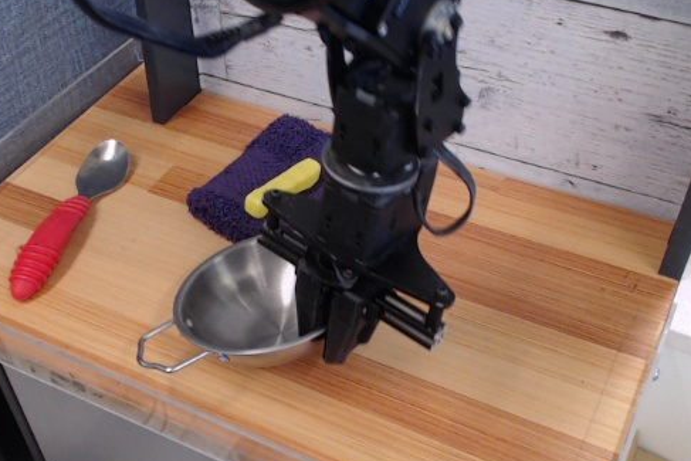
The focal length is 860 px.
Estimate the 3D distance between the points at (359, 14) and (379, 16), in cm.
0.7
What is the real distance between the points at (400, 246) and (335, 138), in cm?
6.5
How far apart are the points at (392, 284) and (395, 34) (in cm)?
12.0
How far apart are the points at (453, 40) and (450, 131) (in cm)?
4.8
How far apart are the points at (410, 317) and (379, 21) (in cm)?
14.7
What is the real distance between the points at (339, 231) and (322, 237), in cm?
1.2
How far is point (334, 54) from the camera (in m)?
0.326
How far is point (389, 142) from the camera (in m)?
0.326
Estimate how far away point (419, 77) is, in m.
0.300
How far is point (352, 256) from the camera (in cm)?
36.8
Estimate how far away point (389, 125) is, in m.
0.320
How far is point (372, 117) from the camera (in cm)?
32.3
